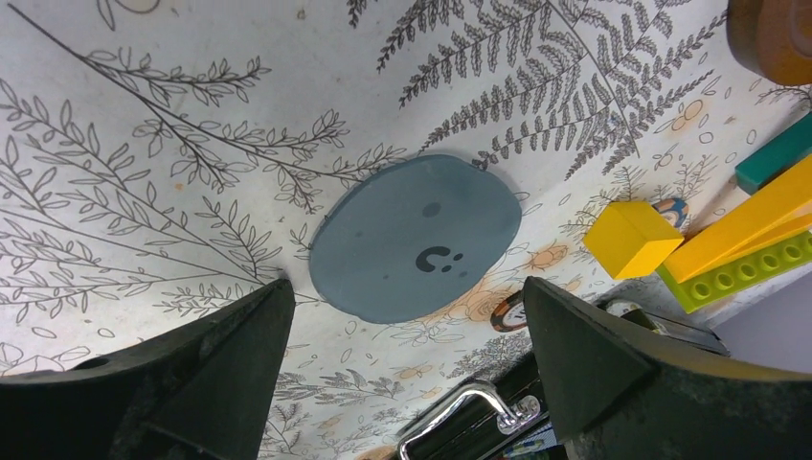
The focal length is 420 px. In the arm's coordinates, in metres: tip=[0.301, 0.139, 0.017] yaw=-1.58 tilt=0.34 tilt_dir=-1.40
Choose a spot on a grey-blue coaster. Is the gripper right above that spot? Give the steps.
Grey-blue coaster: pixel (418, 230)
Going straight down, the gripper lands at: (395, 258)
Gap right in the picture ~ 0.009 m
Gap up in the picture ~ 0.012 m
Picture right, in the arm's axes = (cos(yaw), sin(yaw)) = (cos(-1.58), sin(-1.58)) = (-0.009, -1.000)
Picture up, in the arm's axes = (-sin(yaw), cos(yaw)) = (1.000, -0.009)
Move = gap right * picture right + gap up * picture up = 0.009 * (-0.009, -1.000) + 0.012 * (1.000, -0.009) = (0.012, -0.009) m
Goal = tip + move = (0.301, 0.139) + (0.012, -0.009) = (0.313, 0.130) m
Length of the move = sqrt(0.012**2 + (-0.009)**2) = 0.015 m
Lined up (within 0.02 m)? 0.015 < 0.02, so yes
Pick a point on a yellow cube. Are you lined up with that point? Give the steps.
Yellow cube: pixel (633, 239)
Going straight down, the gripper lands at: (395, 258)
Gap right in the picture ~ 0.099 m
Gap up in the picture ~ -0.007 m (as if seen from straight overhead; perspective puts the point's pixel above the landing spot)
Picture right, in the arm's axes = (cos(yaw), sin(yaw)) = (cos(-1.58), sin(-1.58)) = (-0.009, -1.000)
Picture up, in the arm's axes = (-sin(yaw), cos(yaw)) = (1.000, -0.009)
Move = gap right * picture right + gap up * picture up = 0.099 * (-0.009, -1.000) + (-0.007) * (1.000, -0.009) = (-0.008, -0.099) m
Goal = tip + move = (0.301, 0.139) + (-0.008, -0.099) = (0.293, 0.040) m
Length of the move = sqrt((-0.008)**2 + (-0.099)**2) = 0.099 m
Lined up (within 0.02 m)? 0.099 >= 0.02, so no
